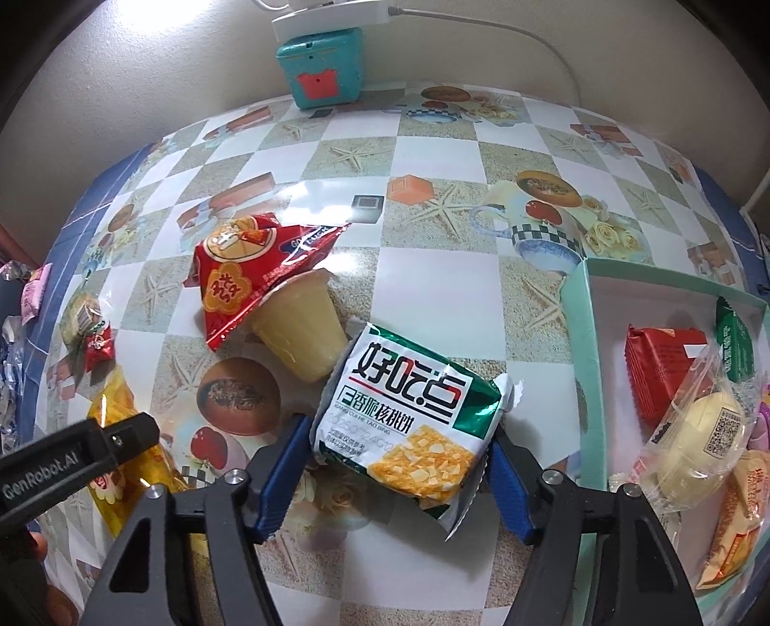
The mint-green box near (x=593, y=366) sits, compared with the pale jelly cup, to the right in the photo.
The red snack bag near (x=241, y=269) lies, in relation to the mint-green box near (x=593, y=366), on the left side of it in the image.
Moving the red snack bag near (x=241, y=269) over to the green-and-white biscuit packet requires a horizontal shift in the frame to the right.
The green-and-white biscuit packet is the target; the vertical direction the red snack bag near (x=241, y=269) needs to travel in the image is down.
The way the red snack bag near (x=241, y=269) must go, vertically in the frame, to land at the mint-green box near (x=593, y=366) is down.
